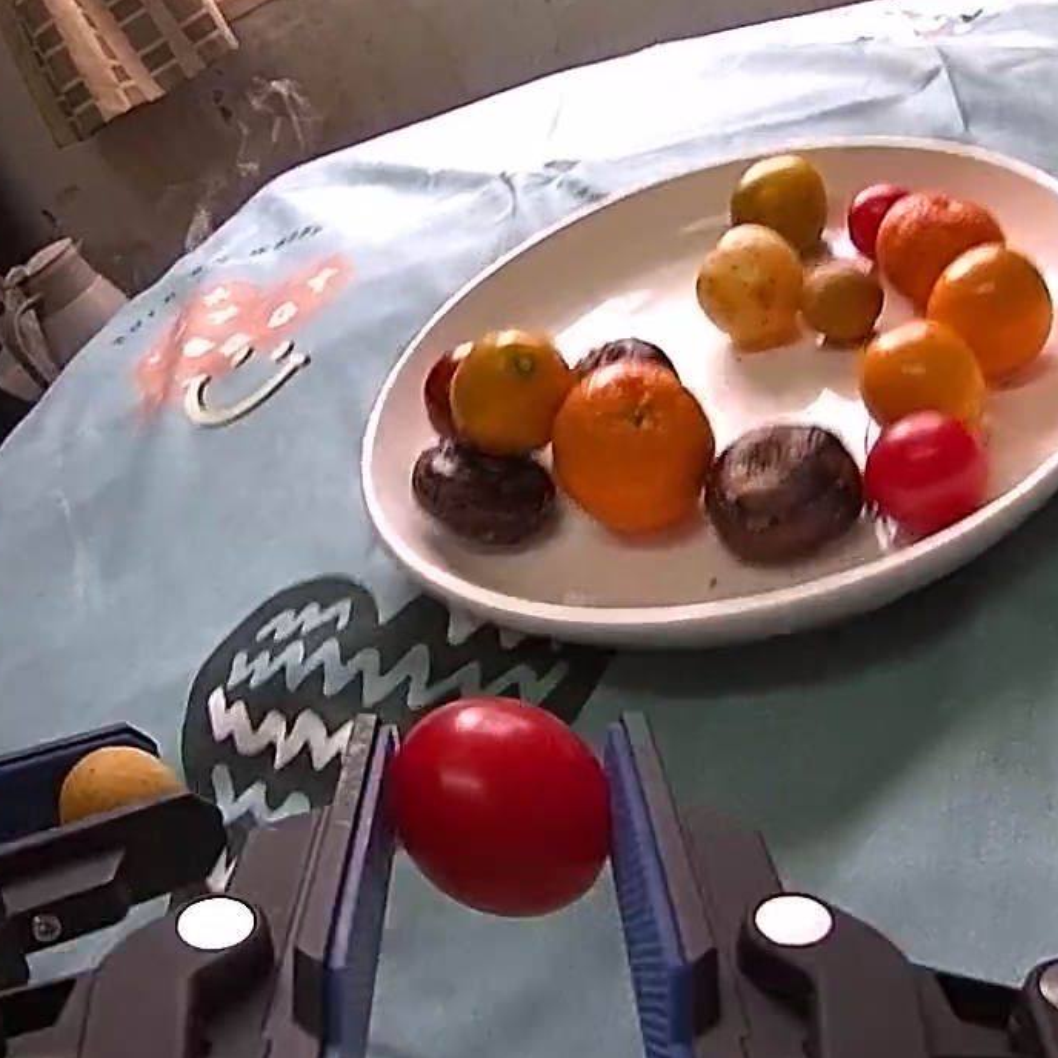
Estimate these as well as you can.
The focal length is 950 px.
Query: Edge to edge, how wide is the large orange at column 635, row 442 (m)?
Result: about 0.044 meters
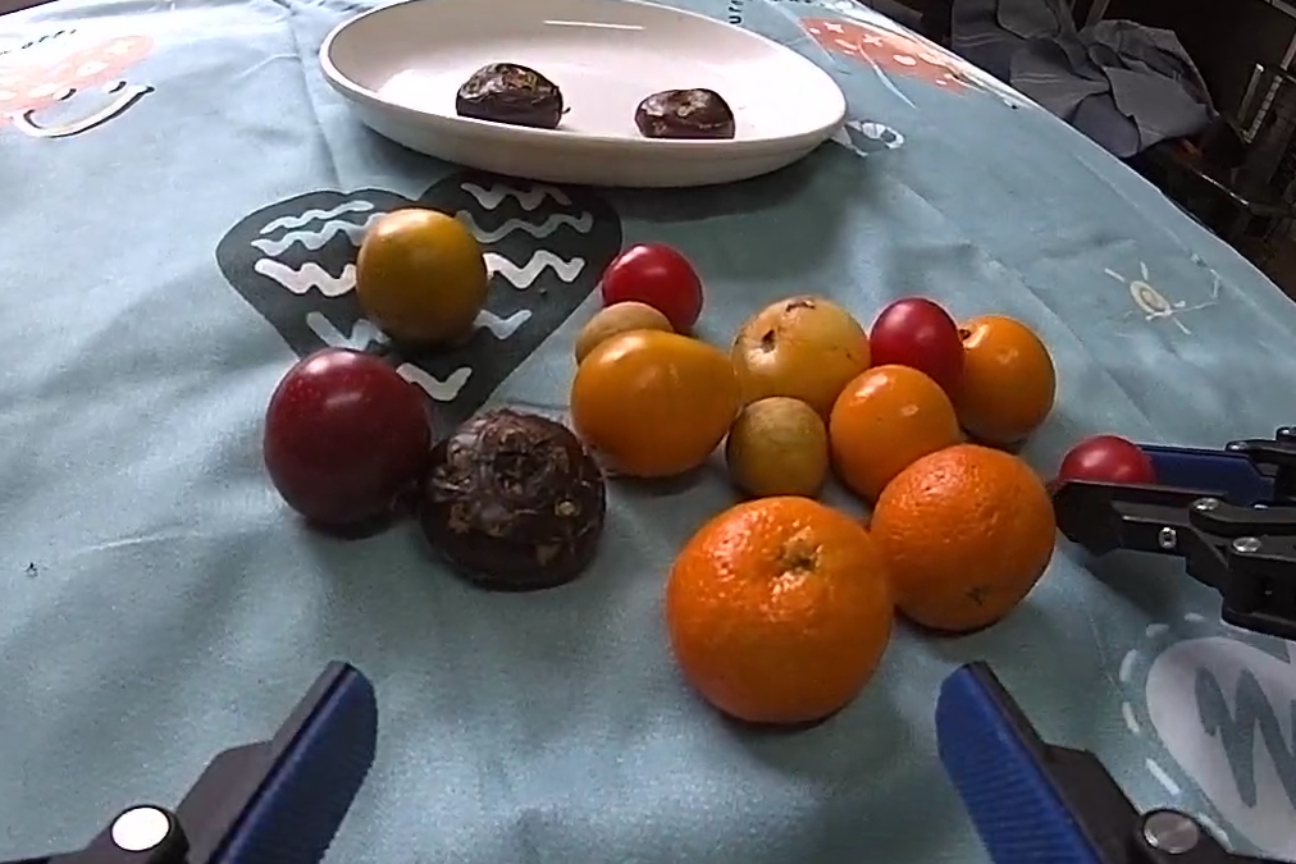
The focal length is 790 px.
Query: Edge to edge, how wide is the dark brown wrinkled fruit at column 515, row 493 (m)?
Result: about 0.040 meters
